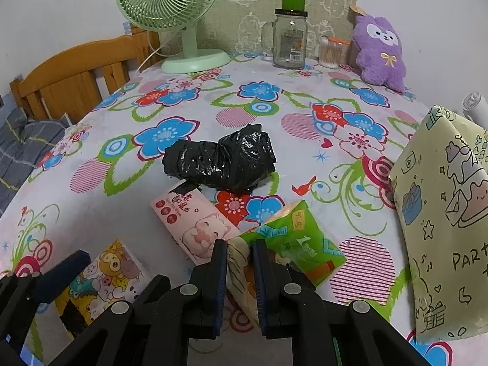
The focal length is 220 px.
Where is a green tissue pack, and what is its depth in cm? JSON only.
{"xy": [297, 250], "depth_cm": 13.2}
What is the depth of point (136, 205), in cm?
18.7
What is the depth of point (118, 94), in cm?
38.9
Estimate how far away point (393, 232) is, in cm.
15.7
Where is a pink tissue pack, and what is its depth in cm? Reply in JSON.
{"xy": [192, 225], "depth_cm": 15.9}
